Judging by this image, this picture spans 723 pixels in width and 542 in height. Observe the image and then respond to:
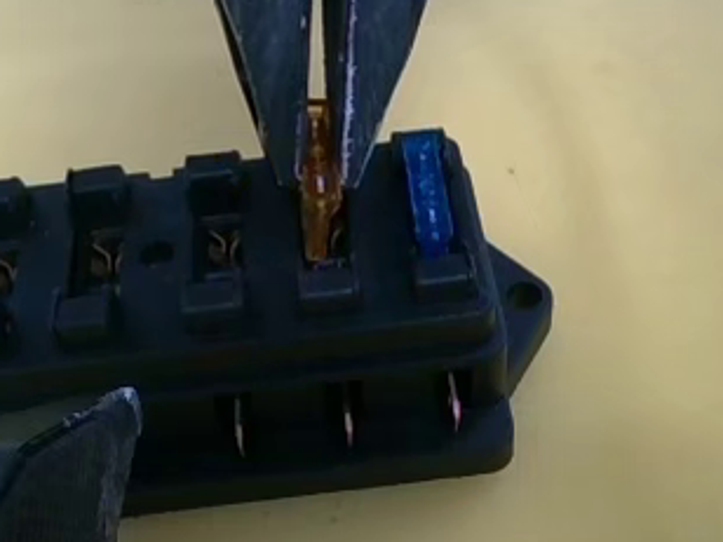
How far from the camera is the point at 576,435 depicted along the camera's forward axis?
13.7 cm

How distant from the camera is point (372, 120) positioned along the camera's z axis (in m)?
0.117

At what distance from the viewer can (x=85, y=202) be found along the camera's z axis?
0.136 m

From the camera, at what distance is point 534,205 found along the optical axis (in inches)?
6.53

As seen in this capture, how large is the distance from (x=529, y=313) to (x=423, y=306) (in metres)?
0.029

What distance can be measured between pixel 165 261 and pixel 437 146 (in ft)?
0.136

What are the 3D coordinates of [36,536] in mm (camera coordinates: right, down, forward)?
(-26, 21, 72)

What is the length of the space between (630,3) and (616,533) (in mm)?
123

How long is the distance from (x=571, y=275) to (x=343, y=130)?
5.6 cm

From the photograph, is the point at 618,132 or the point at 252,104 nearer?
the point at 252,104

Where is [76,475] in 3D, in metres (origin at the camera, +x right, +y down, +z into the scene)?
(-0.026, 0.018, 0.082)

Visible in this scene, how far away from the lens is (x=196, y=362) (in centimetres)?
11.9

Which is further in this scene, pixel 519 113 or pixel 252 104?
pixel 519 113

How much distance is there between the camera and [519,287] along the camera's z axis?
0.144 meters

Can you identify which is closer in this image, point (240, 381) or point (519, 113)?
point (240, 381)

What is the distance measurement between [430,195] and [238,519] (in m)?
0.054

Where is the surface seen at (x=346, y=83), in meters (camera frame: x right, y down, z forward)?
(-0.002, -0.022, 0.113)

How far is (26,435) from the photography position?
7.8 centimetres

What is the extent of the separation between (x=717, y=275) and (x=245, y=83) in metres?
0.084

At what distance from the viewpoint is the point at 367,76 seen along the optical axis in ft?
0.370

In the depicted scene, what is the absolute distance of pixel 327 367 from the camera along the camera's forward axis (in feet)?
0.395
